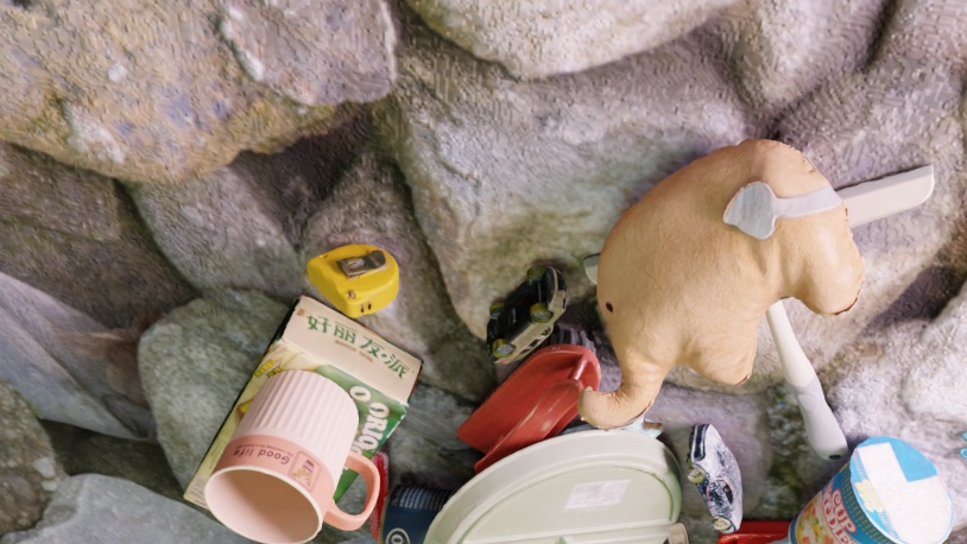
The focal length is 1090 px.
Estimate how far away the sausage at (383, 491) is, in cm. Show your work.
Edge pixels: (381, 450), (378, 540)
Real span across the view ≈ 8.1 cm
Span in the image = √((381 − 378)² + (540 − 450)²) = 90 px
Depth = focal length × real span ÷ span in the image = 1090 × 8.1 ÷ 90 = 98.1 cm
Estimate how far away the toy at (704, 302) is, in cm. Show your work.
Edge pixels: (577, 408), (847, 221)
Real span across the view ≈ 21.7 cm
Span in the image = √((847 − 577)² + (408 − 221)²) = 328 px
Depth = focal length × real span ÷ span in the image = 1090 × 21.7 ÷ 328 = 72.1 cm
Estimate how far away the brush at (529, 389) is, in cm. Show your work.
Edge pixels: (594, 348), (475, 470)
Real span across the view ≈ 13.3 cm
Span in the image = √((594 − 475)² + (470 − 348)²) = 170 px
Depth = focal length × real span ÷ span in the image = 1090 × 13.3 ÷ 170 = 85.3 cm
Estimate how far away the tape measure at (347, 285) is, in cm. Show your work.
Edge pixels: (307, 276), (399, 276)
Real span across the view ≈ 6.7 cm
Span in the image = 399 − 307 = 92 px
Depth = focal length × real span ÷ span in the image = 1090 × 6.7 ÷ 92 = 79.4 cm
